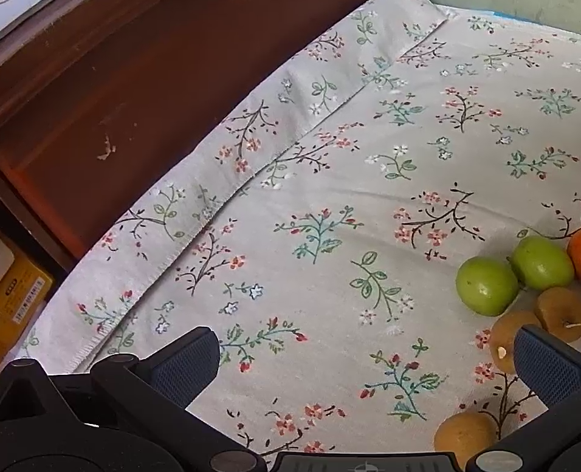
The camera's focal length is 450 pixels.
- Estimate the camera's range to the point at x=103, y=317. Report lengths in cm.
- About 28.5 centimeters from the camera.
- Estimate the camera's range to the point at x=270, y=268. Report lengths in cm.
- About 28.9 centimeters from the camera.
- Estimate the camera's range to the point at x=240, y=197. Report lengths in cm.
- About 34.2 centimeters from the camera.
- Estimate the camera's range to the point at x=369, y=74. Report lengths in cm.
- About 40.0 centimeters from the camera.
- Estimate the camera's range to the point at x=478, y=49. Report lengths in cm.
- About 39.4 centimeters from the camera.
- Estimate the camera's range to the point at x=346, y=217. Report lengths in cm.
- About 29.4 centimeters from the camera.
